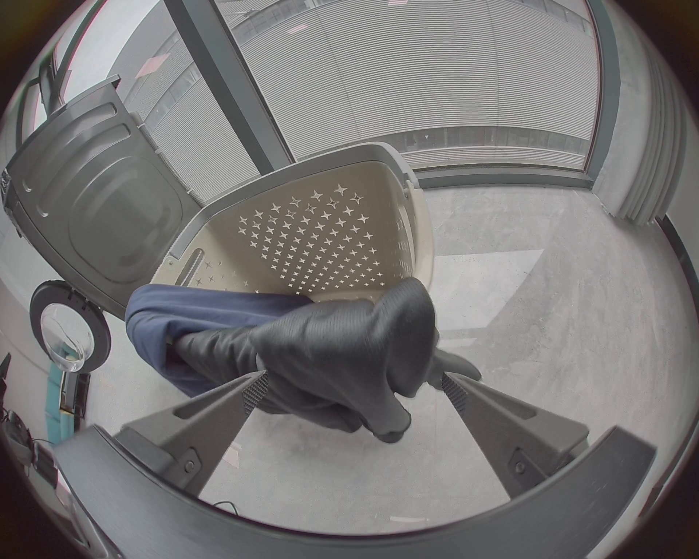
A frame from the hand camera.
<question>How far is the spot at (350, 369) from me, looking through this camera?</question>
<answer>About 7.7 cm.</answer>
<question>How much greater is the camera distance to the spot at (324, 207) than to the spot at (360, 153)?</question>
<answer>About 7.9 cm.</answer>
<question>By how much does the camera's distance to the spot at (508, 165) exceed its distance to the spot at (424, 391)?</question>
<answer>About 25.5 cm.</answer>
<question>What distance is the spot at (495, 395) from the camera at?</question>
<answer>About 6.2 cm.</answer>
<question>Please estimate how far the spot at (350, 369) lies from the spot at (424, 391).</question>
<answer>About 34.8 cm.</answer>
